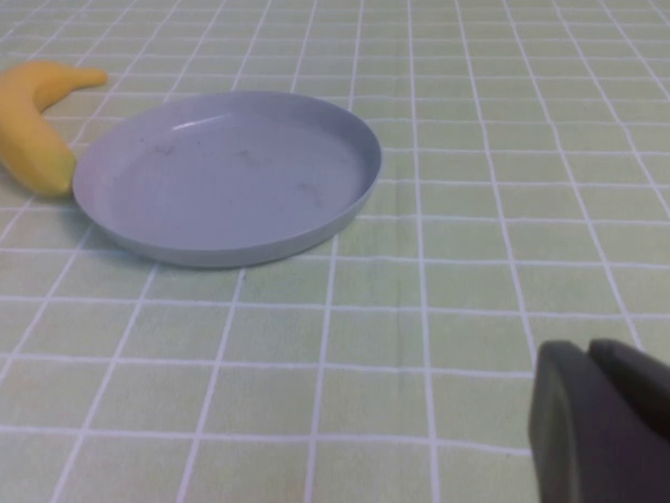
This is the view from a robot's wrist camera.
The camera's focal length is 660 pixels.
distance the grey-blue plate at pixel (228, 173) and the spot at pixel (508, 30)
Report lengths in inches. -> approx. 13.4 in
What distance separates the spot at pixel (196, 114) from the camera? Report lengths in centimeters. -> approx. 48.3 cm
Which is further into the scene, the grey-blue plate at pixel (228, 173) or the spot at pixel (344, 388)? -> the grey-blue plate at pixel (228, 173)
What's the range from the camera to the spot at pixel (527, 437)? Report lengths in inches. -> approx. 11.0 in
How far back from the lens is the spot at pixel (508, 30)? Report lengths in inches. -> approx. 24.8 in
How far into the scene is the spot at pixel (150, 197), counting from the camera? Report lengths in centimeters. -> approx. 41.2 cm
